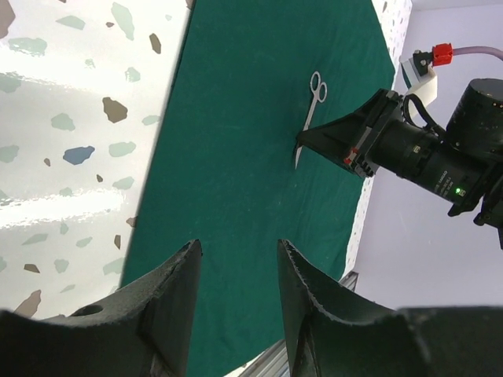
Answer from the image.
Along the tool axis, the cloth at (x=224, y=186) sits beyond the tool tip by 135 mm.
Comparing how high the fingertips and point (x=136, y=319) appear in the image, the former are higher.
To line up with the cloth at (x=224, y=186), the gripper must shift left.
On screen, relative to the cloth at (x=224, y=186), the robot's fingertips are lower.
